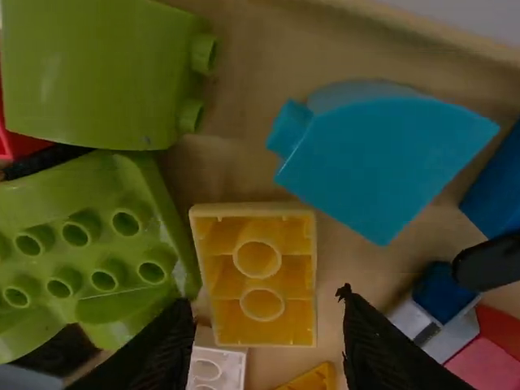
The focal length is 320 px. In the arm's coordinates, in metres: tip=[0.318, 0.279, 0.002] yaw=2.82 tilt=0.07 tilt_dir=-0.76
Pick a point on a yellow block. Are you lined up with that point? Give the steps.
Yellow block: at (304, 302)
Where the gripper would land: (268, 313)
Gap right in the image ≈ 0.010 m
Gap up in the image ≈ 0.003 m
Image right, in the arm's axes = (cos(yaw), sin(yaw)) = (cos(2.82), sin(2.82)) = (-0.949, 0.316)
Image up, in the arm's axes = (-sin(yaw), cos(yaw)) = (-0.316, -0.949)
Move = gap right × image right + gap up × image up = 0.010 × (-0.949, 0.316) + 0.003 × (-0.316, -0.949) = (-0.010, 0.000) m
Target = tip + move = (0.318, 0.279) + (-0.010, 0.000) = (0.308, 0.279) m
Distance to move = √((-0.010)² + 0.000²) = 0.010 m
Lined up (within 0.02 m)? 0.010 < 0.02, so yes
